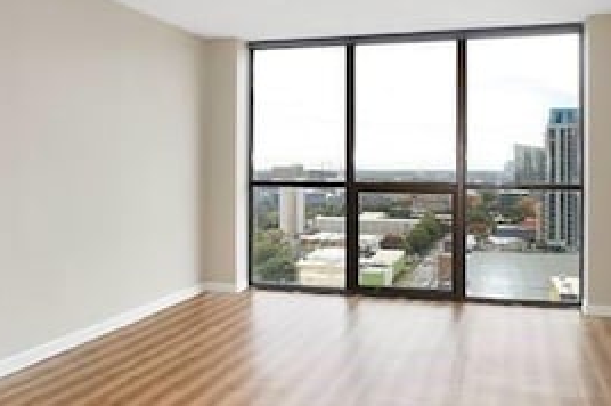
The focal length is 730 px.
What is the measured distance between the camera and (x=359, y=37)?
711 centimetres

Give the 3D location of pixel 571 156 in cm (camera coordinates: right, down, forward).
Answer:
(237, -42, 667)

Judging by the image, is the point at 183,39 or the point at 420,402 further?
the point at 183,39

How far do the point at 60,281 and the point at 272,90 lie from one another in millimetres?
3413

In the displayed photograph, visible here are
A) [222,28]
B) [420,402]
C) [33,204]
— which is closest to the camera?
[420,402]

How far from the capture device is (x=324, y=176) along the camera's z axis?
24.2 feet

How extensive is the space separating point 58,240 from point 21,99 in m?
1.01

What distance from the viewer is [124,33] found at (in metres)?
5.74

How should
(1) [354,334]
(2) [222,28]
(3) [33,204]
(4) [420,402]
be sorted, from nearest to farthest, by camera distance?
(4) [420,402]
(3) [33,204]
(1) [354,334]
(2) [222,28]

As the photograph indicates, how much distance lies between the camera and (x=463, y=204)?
22.8ft

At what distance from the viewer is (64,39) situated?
4927 millimetres

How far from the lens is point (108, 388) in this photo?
405cm

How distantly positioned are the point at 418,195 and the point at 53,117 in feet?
11.9

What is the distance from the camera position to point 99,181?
5415 mm

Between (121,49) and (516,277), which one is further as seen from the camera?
(516,277)

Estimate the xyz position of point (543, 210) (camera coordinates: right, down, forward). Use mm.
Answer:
(2161, 73, 6762)

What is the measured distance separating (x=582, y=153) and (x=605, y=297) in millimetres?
1273

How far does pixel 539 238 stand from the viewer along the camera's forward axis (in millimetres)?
6794

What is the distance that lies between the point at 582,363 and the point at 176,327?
294 centimetres

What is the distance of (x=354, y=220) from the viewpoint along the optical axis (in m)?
7.27

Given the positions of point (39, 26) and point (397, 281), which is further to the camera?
point (397, 281)

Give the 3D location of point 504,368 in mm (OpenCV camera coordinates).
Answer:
(1240, 1035, 4616)

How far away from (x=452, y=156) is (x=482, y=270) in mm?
1108
